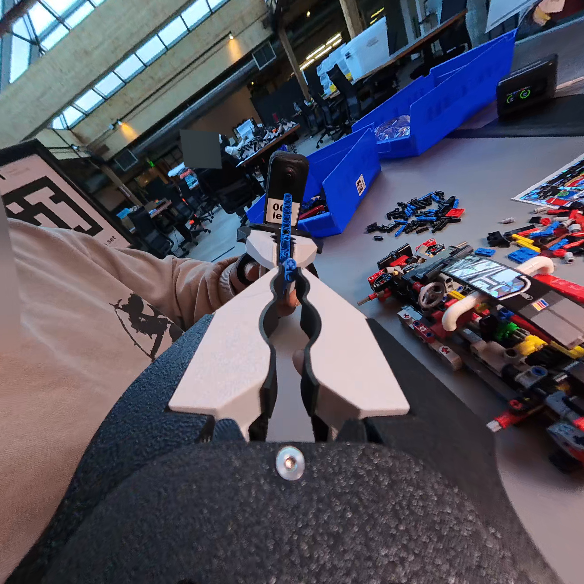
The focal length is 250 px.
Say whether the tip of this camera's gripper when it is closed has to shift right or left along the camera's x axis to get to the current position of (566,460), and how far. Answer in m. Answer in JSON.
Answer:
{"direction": "right", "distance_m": 0.145}

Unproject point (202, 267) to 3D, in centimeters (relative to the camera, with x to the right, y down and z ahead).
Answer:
(-15.2, -4.1, 41.4)

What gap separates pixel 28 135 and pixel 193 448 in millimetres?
6185

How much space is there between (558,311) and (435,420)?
12.8 cm

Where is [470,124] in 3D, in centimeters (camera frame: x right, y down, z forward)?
(38.2, -35.9, 52.4)

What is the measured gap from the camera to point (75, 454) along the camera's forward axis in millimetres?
181

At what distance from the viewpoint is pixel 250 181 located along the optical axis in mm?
3066

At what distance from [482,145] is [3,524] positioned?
700 millimetres

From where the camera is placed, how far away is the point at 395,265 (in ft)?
0.918

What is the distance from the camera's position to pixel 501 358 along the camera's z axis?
167 mm

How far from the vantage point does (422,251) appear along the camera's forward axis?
0.858 ft

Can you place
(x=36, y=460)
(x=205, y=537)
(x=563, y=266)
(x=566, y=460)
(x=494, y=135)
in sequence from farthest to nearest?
(x=494, y=135) → (x=563, y=266) → (x=36, y=460) → (x=566, y=460) → (x=205, y=537)

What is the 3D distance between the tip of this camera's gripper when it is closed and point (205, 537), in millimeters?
126

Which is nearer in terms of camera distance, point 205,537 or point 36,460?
point 205,537

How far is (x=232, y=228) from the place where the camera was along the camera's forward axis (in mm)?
3925

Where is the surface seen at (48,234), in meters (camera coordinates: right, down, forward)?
(-0.309, -0.073, 0.310)

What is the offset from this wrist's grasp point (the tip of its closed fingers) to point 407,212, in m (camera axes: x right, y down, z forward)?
(0.183, -0.112, 0.238)

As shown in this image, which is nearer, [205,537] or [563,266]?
[205,537]

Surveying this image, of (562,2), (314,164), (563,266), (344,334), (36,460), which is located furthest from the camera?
(314,164)

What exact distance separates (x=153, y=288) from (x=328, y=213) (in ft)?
1.033

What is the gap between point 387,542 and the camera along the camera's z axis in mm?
40

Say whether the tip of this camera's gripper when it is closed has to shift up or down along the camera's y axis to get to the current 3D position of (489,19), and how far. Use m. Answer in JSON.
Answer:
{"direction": "up", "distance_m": 0.349}

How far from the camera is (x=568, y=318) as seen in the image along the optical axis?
0.127 m

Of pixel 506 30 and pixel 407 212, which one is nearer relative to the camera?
pixel 407 212

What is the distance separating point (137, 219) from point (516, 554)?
154.80 inches

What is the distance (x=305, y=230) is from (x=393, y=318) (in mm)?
269

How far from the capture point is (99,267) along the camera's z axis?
1.065ft
